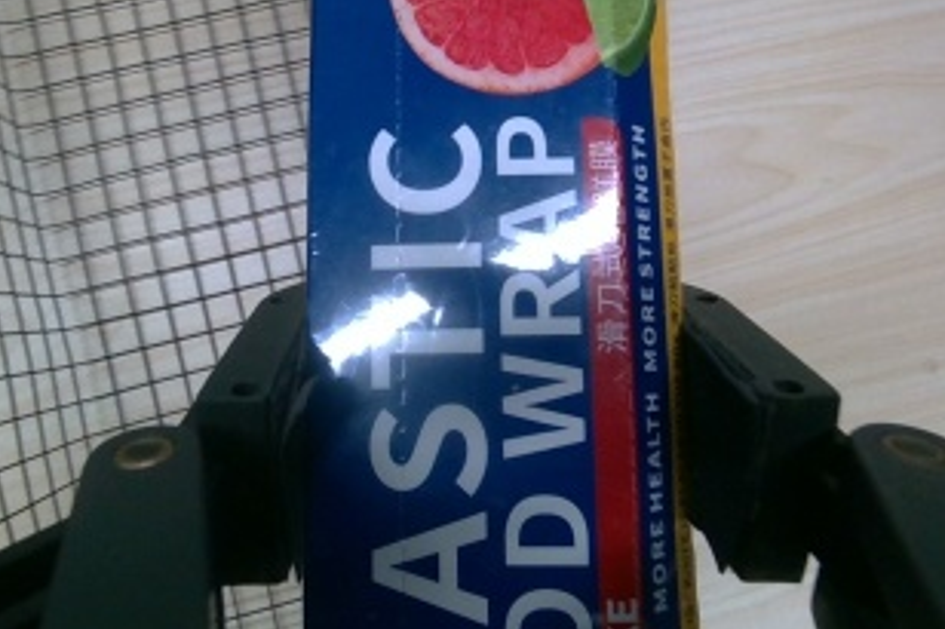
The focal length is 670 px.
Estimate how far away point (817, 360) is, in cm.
26.2
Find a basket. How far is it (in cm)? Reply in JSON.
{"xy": [84, 228], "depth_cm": 24.8}
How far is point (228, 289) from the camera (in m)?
0.250
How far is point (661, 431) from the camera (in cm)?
7.1
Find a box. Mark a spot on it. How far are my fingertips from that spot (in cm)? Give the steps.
Where the fingertips would meet: at (480, 332), depth ≈ 11.4 cm
Box: at (486, 382), depth ≈ 7.1 cm
Forward = object depth - fingertip depth = 7.1 - 11.4 = -4.3 cm
Right of the fingertips ≈ -0.3 cm
Down from the fingertips ≈ 0.3 cm
Total distance = sqrt(forward^2 + right^2 + down^2) = sqrt((-4.3)^2 + (-0.3)^2 + 0.3^2) = 4.3 cm
